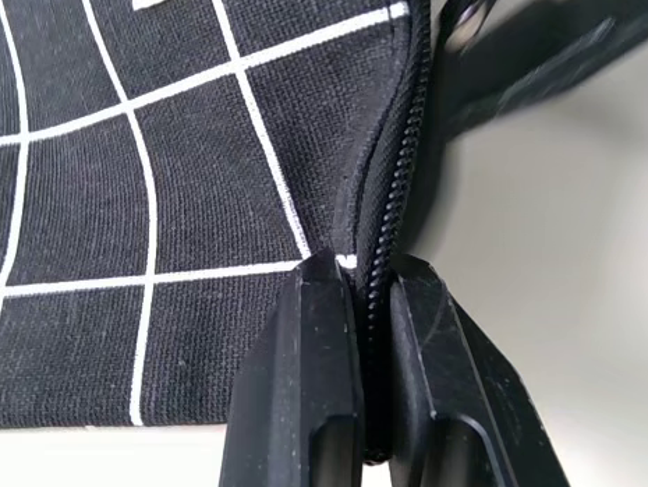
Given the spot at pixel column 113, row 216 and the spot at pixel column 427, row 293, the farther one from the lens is the spot at pixel column 113, row 216.
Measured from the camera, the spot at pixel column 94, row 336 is thirteen centimetres away.
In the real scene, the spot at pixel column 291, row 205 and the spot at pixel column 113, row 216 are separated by five centimetres, point to point.
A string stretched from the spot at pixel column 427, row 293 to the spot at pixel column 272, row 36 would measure seven centimetres.
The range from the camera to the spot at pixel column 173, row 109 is thirteen centimetres.
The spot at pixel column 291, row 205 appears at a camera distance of eleven centimetres.
